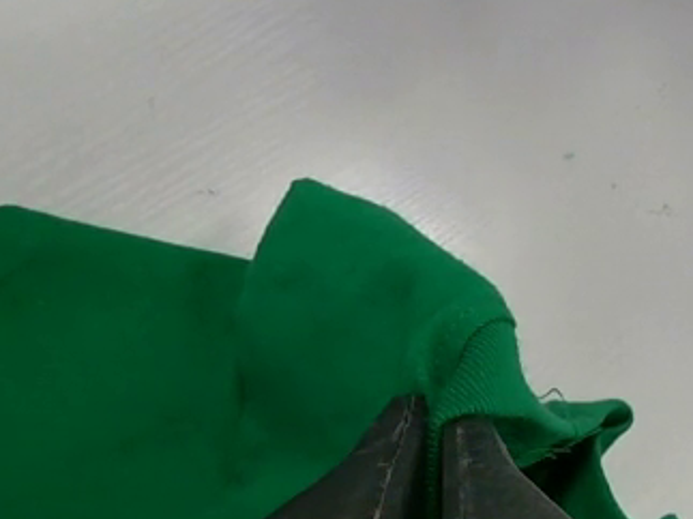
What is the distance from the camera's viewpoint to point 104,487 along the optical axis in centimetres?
26.7

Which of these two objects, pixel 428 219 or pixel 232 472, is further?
pixel 428 219

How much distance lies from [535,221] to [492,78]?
0.220ft

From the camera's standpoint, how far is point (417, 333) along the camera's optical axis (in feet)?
0.566

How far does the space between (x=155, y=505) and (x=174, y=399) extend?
1.34 inches

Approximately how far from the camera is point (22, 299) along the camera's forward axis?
290mm

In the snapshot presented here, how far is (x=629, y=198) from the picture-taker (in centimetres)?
33.0

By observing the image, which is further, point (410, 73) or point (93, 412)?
point (410, 73)

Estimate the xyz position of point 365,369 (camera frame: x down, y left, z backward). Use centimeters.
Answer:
(2.5, -0.5, -19.0)

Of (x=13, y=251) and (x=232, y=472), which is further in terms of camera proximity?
(x=13, y=251)

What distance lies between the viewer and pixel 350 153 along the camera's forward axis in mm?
329

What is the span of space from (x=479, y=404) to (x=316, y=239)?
0.075 meters

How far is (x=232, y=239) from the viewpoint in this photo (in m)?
0.310

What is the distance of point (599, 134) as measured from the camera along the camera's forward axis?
34.2 centimetres

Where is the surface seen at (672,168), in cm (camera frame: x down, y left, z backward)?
(-3.8, -13.5, -33.7)

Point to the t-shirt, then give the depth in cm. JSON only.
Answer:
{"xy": [101, 363], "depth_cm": 28.3}

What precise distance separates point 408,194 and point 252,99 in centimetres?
7.0

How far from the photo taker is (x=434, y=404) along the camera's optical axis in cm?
14.5
